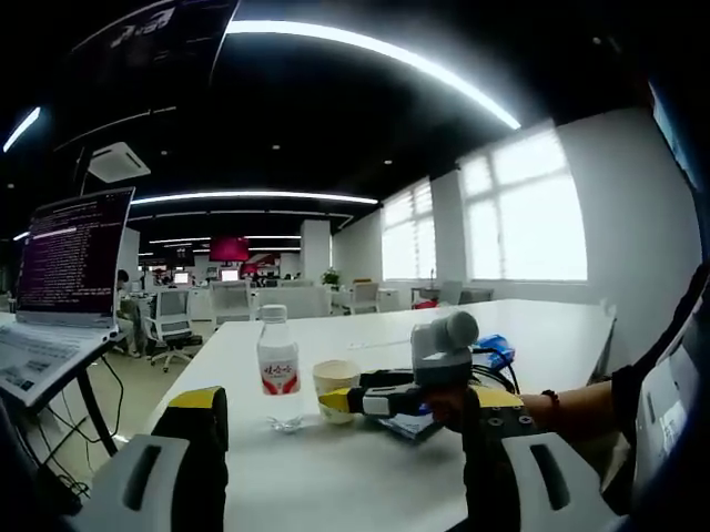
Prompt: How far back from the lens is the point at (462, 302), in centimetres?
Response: 246.3 cm

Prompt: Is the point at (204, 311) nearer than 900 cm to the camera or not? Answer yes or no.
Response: Yes

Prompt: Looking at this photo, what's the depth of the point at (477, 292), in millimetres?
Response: 2426 mm

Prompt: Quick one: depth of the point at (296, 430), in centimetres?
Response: 27.9 cm

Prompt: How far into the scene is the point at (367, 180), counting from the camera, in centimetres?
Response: 408.2 cm

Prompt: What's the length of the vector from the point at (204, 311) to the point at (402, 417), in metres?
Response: 5.555 m

